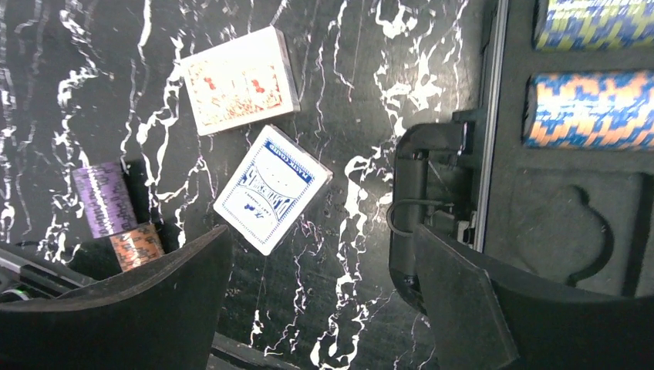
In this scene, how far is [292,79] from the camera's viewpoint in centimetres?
27.2

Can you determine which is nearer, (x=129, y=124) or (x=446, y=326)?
(x=446, y=326)

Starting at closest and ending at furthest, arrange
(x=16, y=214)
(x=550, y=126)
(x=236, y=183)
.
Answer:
1. (x=550, y=126)
2. (x=236, y=183)
3. (x=16, y=214)

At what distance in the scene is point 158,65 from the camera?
309 millimetres

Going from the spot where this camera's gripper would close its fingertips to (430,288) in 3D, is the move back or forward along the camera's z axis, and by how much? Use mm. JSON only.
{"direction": "back", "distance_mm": 24}

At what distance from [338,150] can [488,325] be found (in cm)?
20.7

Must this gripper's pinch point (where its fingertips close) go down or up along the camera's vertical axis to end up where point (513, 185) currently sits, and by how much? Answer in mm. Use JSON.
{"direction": "up", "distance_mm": 21}

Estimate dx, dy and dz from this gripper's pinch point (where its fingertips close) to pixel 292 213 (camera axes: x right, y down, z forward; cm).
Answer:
(-2.7, 0.2, 12.7)

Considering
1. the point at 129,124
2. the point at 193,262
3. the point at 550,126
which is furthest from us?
the point at 129,124

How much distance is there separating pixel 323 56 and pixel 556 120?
0.169m

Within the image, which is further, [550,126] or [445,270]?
[550,126]

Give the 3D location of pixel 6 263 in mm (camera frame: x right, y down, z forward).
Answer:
(-410, 96, 423)

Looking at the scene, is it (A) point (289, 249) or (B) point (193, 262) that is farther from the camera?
(A) point (289, 249)

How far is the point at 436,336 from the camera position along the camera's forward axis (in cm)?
12.0

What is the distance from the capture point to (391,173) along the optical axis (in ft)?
0.873

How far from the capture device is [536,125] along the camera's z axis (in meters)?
0.172

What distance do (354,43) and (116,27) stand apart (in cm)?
23.3

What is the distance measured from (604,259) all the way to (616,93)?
10.1 cm

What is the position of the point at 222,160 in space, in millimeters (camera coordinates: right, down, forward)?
(-97, -26, 308)

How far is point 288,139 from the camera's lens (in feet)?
0.889

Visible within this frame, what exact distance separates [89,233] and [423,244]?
39.2 centimetres

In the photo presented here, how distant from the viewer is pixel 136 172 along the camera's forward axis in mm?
339

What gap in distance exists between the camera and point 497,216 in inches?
7.82

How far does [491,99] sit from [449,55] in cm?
6.7

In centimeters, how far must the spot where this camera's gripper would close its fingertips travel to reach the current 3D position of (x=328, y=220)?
13.9

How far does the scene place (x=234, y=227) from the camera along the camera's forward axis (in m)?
0.317

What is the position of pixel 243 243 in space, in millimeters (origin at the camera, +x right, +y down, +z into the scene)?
(-80, 52, 317)
